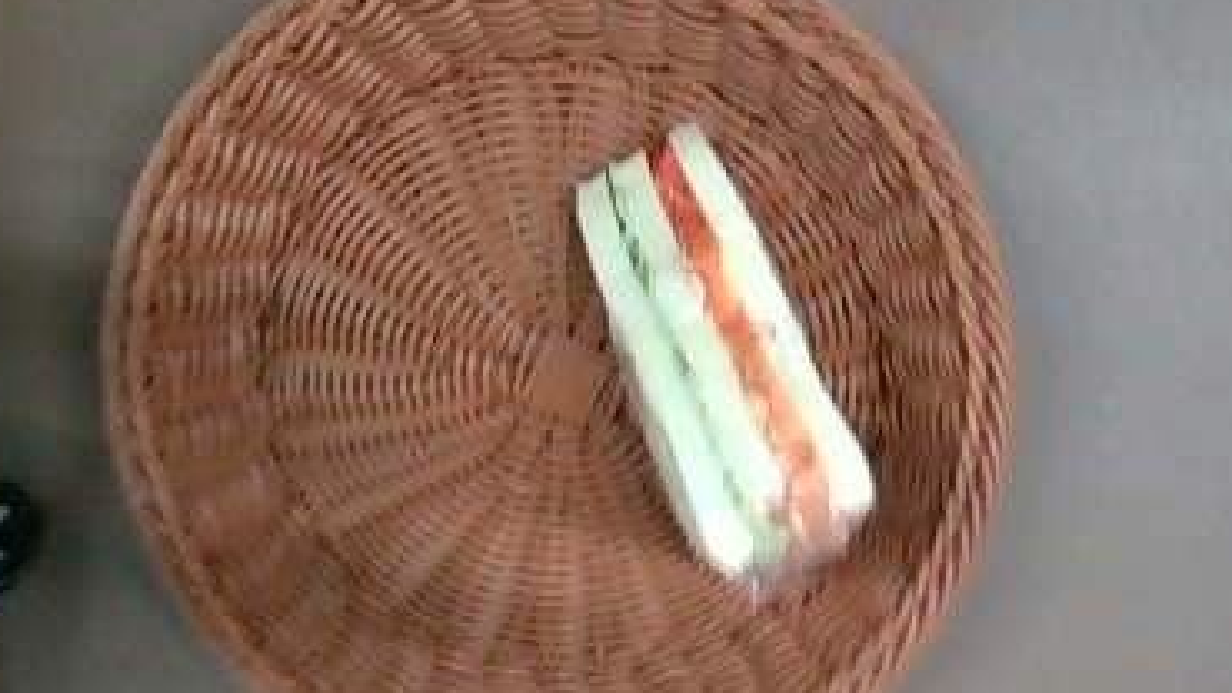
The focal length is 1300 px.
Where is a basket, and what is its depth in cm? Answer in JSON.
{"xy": [298, 541], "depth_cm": 46.4}
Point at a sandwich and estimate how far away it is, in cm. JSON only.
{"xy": [724, 364], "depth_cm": 37.2}
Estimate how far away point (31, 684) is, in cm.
49.6
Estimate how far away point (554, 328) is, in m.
0.443
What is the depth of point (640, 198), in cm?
41.0
